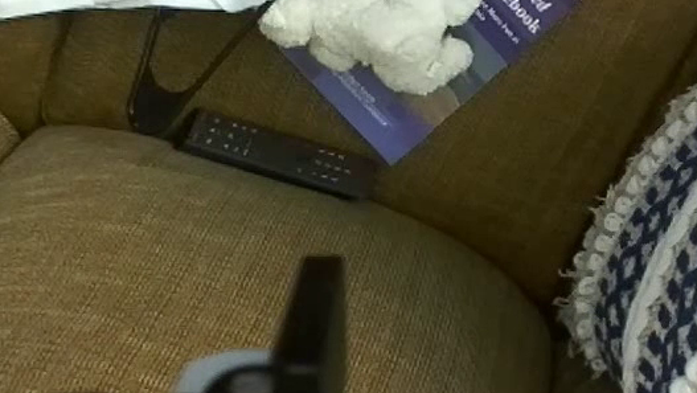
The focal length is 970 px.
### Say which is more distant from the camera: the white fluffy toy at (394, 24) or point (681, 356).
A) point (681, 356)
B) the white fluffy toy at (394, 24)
B

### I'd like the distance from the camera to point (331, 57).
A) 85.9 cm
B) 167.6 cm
A

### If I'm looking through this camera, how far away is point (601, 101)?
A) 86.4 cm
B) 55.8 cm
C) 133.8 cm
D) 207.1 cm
A

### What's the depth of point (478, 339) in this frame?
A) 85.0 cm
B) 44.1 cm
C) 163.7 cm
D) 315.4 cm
A

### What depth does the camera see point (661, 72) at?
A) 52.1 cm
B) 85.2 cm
B

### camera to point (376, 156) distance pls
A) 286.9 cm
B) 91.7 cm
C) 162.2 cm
B

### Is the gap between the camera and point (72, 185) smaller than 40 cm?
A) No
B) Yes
A

